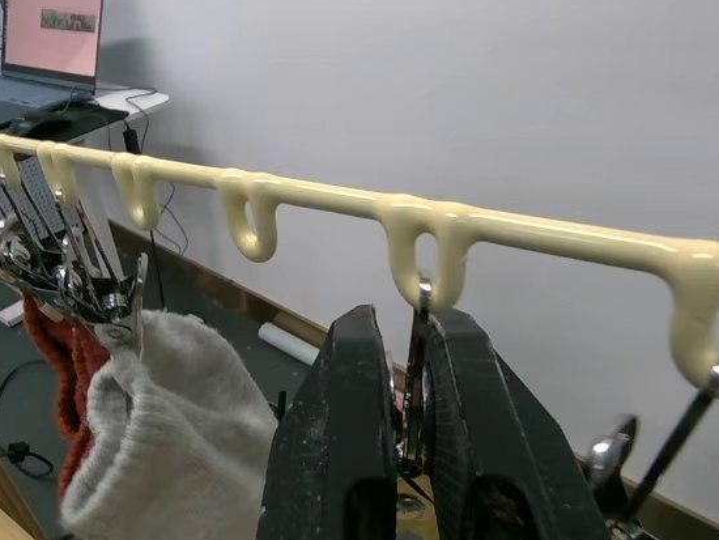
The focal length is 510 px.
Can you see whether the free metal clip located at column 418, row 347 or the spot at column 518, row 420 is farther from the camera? free metal clip located at column 418, row 347
